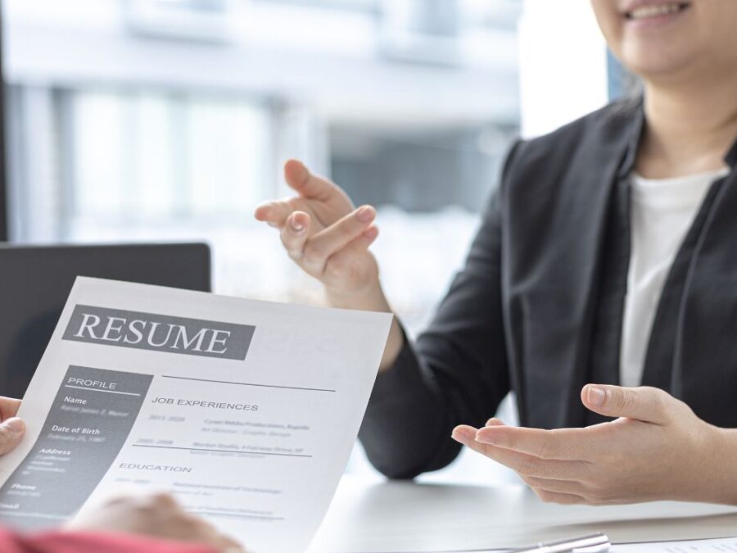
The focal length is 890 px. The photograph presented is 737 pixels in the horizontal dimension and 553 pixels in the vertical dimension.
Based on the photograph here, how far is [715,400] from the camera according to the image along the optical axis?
3.19ft

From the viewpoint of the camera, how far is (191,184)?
5076 mm

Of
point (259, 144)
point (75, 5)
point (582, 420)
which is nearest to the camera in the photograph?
point (582, 420)

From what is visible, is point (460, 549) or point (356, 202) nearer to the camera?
point (460, 549)

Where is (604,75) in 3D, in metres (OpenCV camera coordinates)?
(0.43, -0.37, 1.62)

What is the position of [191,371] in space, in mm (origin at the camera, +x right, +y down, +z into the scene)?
(-133, 71, 669)

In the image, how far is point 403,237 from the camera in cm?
483

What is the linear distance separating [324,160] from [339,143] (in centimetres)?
19

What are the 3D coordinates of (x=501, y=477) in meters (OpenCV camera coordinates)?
(0.42, 0.63, 2.77)

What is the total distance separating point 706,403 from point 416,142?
4728mm

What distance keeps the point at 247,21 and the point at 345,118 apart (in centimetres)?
85

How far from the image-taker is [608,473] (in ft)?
2.23

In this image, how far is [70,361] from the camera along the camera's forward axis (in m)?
0.67

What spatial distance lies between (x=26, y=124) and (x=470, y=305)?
4.09 m

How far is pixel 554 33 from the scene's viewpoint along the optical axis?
6.20ft

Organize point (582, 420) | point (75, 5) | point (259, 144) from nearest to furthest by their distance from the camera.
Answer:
1. point (582, 420)
2. point (75, 5)
3. point (259, 144)

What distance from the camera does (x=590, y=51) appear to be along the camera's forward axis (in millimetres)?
1706

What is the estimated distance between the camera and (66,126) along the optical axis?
483 cm

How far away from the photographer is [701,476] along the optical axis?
716 millimetres

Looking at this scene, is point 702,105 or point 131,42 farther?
point 131,42

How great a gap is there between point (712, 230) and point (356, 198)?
4234 millimetres

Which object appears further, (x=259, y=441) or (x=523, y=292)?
(x=523, y=292)

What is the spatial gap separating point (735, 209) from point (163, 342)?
2.22 ft
